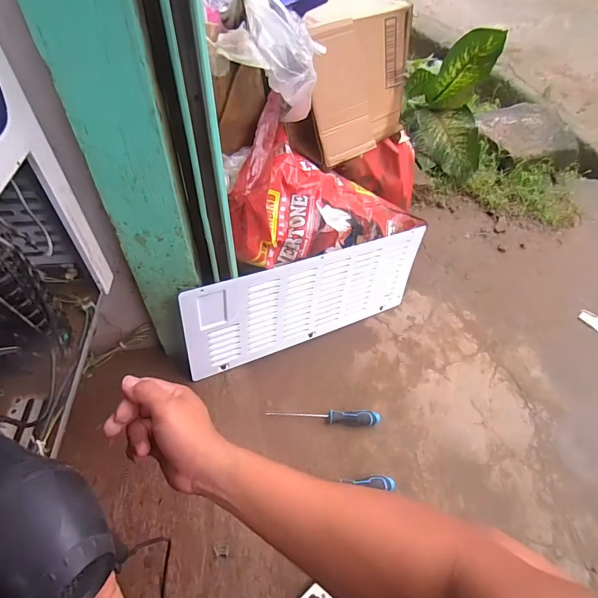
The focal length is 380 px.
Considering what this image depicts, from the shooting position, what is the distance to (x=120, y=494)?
0.700 metres

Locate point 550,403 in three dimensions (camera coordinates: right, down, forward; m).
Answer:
(0.623, 0.259, 0.937)

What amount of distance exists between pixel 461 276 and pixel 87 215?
1.055 m

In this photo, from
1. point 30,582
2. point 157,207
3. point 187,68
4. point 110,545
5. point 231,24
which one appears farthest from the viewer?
point 231,24

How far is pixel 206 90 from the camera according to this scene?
18.09 inches

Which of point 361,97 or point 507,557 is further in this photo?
point 361,97

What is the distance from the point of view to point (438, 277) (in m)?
1.194

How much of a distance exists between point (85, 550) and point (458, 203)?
150.6 centimetres

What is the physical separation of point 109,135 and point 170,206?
125 millimetres

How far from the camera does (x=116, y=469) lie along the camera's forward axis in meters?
0.723

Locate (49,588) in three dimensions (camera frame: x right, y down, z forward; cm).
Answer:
(-15.6, 18.0, 23.6)

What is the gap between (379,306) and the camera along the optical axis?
3.464 feet

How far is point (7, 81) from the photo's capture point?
396 mm

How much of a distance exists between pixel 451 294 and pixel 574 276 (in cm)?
42.7

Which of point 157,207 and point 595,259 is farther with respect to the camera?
point 595,259

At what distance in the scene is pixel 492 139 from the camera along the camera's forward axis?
5.141 ft

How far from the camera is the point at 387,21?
91.7cm

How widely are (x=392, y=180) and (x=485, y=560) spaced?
102.3 centimetres

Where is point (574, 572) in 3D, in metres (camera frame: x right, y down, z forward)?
(0.508, 0.506, 0.699)

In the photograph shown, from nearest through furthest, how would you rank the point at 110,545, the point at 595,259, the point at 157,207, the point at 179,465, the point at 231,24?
the point at 110,545 → the point at 179,465 → the point at 157,207 → the point at 231,24 → the point at 595,259

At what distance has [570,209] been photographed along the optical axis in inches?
57.90

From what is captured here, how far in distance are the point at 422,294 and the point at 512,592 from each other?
3.005ft

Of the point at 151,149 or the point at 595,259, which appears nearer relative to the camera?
the point at 151,149
